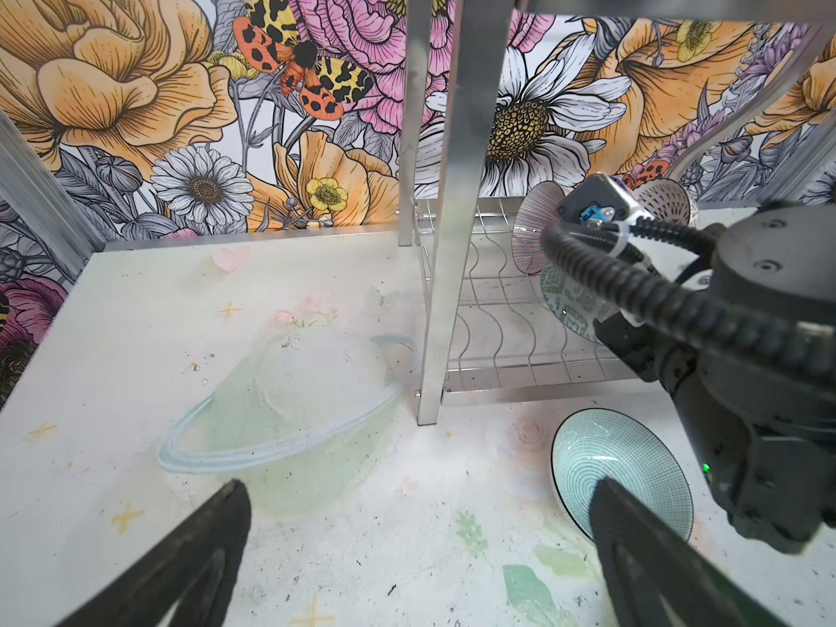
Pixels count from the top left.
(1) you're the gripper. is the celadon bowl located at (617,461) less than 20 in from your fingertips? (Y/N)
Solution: Y
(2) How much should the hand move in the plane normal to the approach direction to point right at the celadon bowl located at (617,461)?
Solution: right 7.5 in, then down 7.5 in
